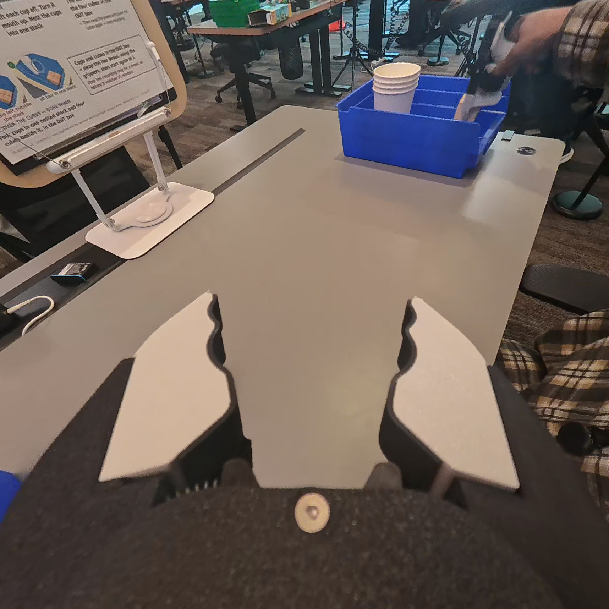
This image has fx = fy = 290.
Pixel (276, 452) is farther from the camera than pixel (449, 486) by 23 centimeters.
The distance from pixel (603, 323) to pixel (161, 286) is 63 centimeters.
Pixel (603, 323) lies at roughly 36 centimeters from the camera.
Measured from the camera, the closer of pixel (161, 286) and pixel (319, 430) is pixel (319, 430).
